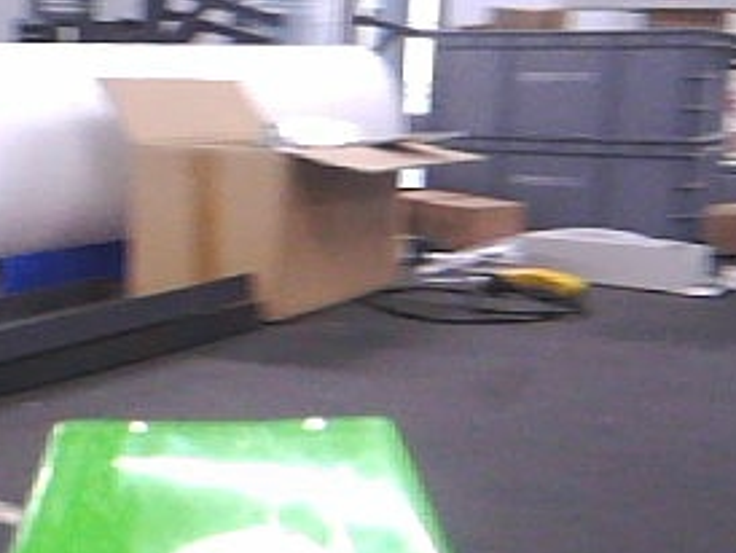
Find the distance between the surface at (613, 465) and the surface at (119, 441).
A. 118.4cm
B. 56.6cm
A
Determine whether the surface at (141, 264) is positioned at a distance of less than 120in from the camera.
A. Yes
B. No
A
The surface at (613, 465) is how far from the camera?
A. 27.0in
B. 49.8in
B
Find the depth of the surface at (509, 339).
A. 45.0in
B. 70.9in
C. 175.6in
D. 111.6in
B
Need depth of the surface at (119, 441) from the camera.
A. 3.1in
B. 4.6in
B
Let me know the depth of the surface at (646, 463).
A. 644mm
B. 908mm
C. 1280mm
C
